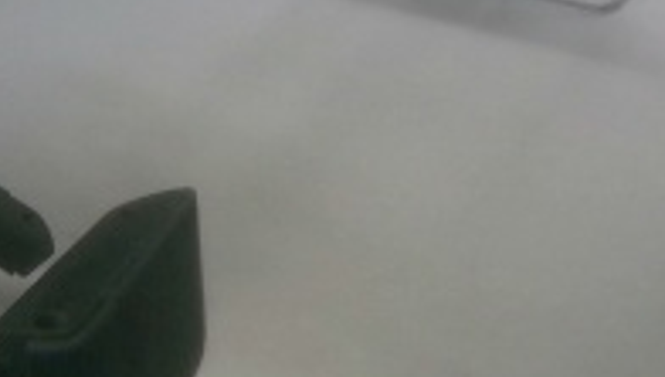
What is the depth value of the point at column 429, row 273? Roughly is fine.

20 centimeters, roughly.

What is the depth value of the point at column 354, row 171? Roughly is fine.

24 centimeters, roughly.

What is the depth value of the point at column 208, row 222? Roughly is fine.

24 centimeters, roughly.

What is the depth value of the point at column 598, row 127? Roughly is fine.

22 centimeters, roughly.

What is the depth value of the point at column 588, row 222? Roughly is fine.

20 centimeters, roughly.

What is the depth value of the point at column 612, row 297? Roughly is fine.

18 centimeters, roughly.

